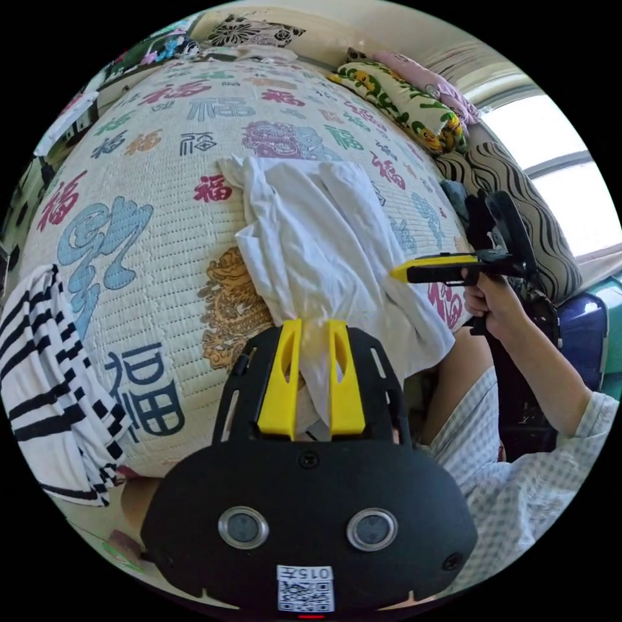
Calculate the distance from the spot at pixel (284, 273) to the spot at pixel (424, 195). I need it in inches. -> As the crow flies, the spot at pixel (284, 273) to the spot at pixel (424, 195) is 23 in.
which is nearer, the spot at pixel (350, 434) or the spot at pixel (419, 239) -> Comparing the spot at pixel (350, 434) and the spot at pixel (419, 239), the smaller distance from the camera belongs to the spot at pixel (350, 434).
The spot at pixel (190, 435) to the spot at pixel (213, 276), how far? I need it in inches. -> The distance from the spot at pixel (190, 435) to the spot at pixel (213, 276) is 6 in.
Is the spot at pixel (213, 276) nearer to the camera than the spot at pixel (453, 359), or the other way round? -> Measured from the camera, the closer of the spot at pixel (453, 359) and the spot at pixel (213, 276) is the spot at pixel (213, 276).
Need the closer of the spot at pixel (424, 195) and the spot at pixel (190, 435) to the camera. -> Measured from the camera, the closer of the spot at pixel (424, 195) and the spot at pixel (190, 435) is the spot at pixel (190, 435).
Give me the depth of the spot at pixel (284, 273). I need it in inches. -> The range from the camera to the spot at pixel (284, 273) is 7 in.
